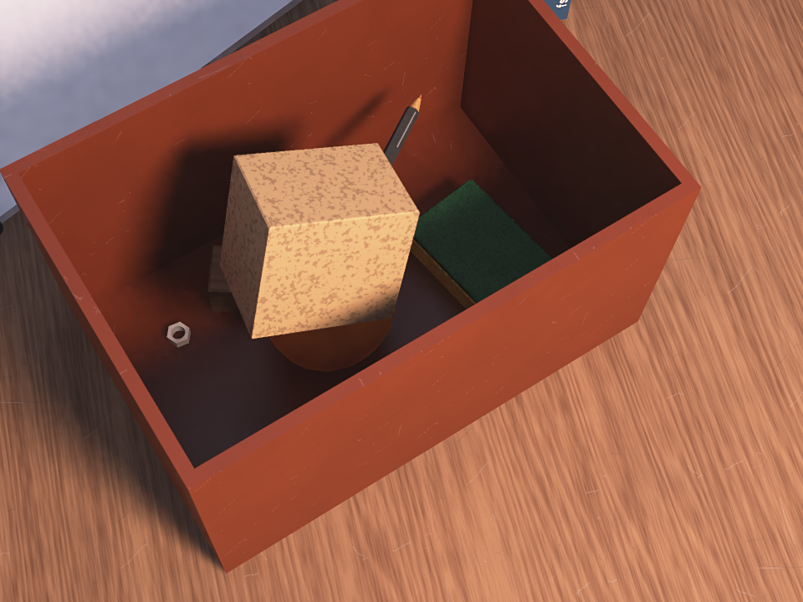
Question: what is distance of the box at (315, 237) to the camera
Use centimeters. Format: JSON
Answer: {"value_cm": 63.0}

Question: Estimate, in the real 3D scene, the distance from pixel (293, 450) to the nut at (176, 329). Use centimeters. Format: JSON
Answer: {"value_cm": 20.0}

Question: Judging by depth only, is the nut at (176, 329) nearer to the viewer than pixel (293, 450)? Format: JSON
Answer: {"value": false}

Question: In this picture, how far from the camera is the sponge at (473, 245), in centimeters? Format: JSON
Answer: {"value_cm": 79.3}

Question: camera to pixel (763, 61) distance pls
Use centimeters. Format: JSON
Answer: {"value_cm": 89.4}

Question: Find the depth of pixel (274, 479). Use centimeters. Format: JSON
Answer: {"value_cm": 64.1}

Question: Could you estimate how far pixel (453, 312) is from the camera, in centimeters? Format: JSON
Answer: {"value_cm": 80.3}

Question: From the camera's viewpoint, is pixel (286, 457) closer in than pixel (504, 241)? Format: JSON
Answer: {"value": true}

